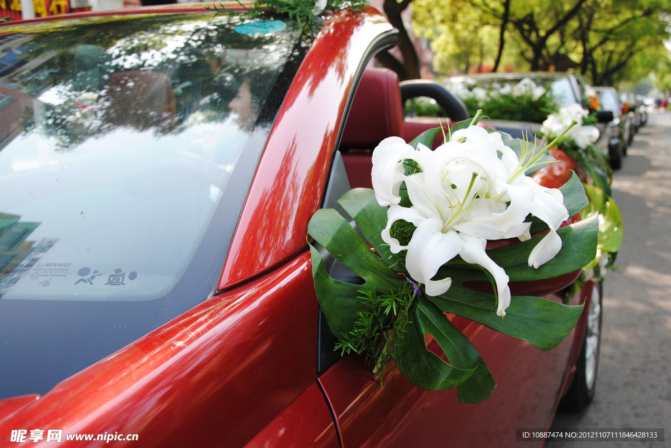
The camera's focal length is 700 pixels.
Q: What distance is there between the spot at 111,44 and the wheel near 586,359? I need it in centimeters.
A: 235 centimeters
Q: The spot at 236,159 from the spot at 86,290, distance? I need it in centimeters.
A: 46 centimeters
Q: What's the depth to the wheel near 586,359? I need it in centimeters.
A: 312 centimeters
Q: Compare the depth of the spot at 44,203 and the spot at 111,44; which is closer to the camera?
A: the spot at 44,203
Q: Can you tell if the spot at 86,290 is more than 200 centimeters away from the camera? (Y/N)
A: N
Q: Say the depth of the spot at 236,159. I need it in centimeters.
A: 172 centimeters
